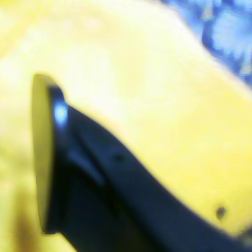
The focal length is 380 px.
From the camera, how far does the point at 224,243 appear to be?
67 mm

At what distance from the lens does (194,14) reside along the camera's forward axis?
226mm

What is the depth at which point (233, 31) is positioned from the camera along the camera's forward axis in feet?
0.723

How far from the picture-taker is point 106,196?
77 mm

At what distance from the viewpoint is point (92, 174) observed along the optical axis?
81 millimetres

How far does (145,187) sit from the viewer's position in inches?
3.03

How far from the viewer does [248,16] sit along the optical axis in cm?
22.2

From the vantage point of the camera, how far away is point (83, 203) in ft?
0.283
